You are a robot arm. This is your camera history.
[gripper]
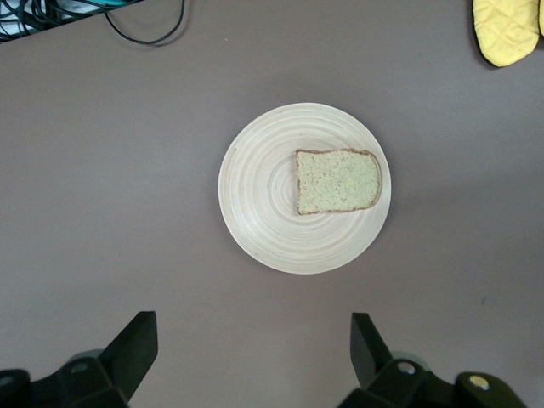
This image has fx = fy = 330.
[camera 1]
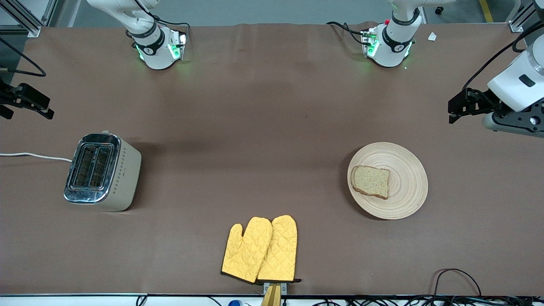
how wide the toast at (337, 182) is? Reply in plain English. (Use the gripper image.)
The width across the toast at (337, 182) works out to 0.143 m.
